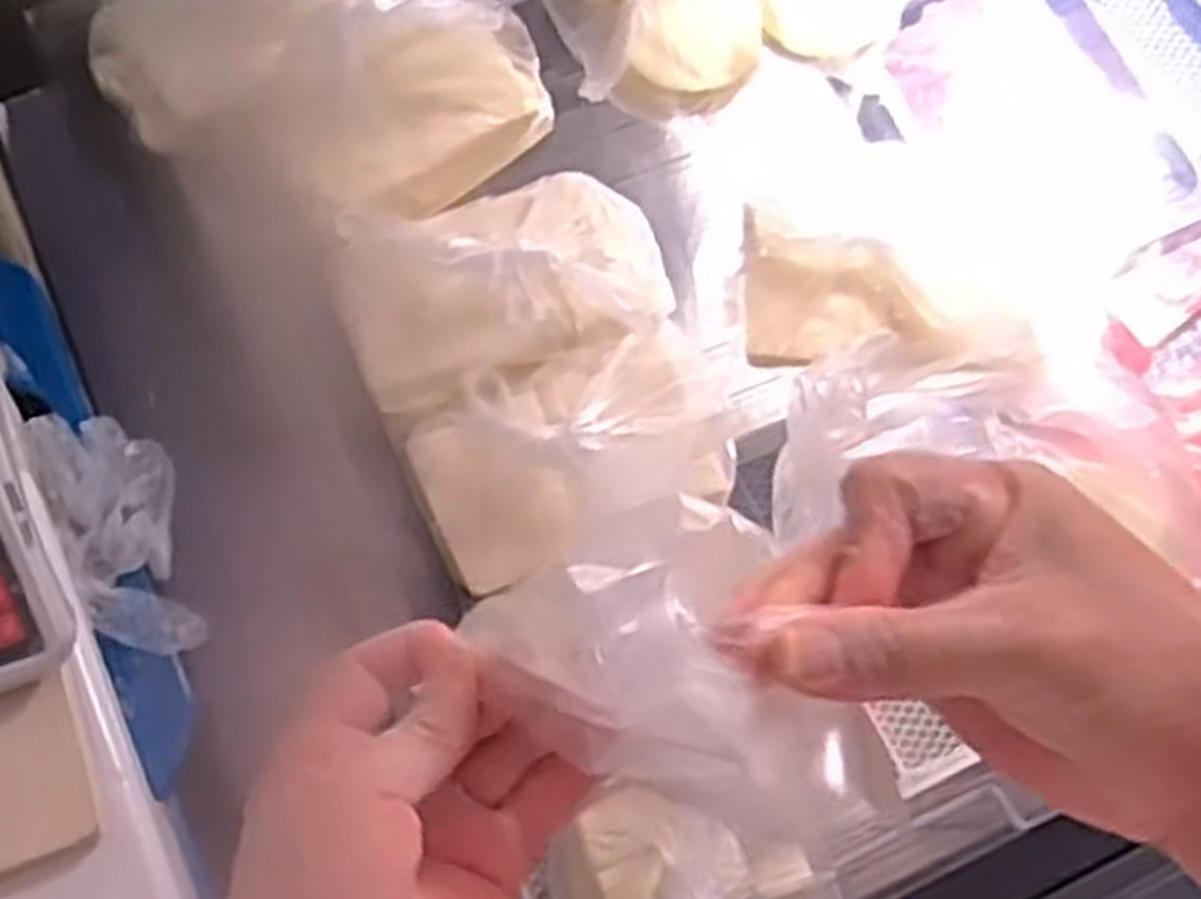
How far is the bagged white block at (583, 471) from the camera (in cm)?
65.6
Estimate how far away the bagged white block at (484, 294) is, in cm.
69.2
